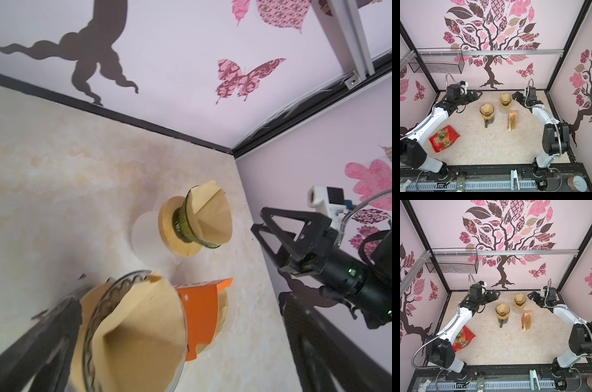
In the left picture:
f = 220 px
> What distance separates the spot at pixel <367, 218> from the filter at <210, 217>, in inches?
Around 20 inches, point to point.
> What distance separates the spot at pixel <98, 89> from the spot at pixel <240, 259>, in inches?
Around 21 inches, point to point.
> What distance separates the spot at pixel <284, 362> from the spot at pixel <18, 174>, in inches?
Around 30 inches, point to point.
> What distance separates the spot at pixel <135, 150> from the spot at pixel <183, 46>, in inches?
Around 9 inches, point to point.
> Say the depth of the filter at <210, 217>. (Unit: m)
It's 0.38 meters away.
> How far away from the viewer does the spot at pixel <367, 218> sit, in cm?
63 centimeters, roughly.
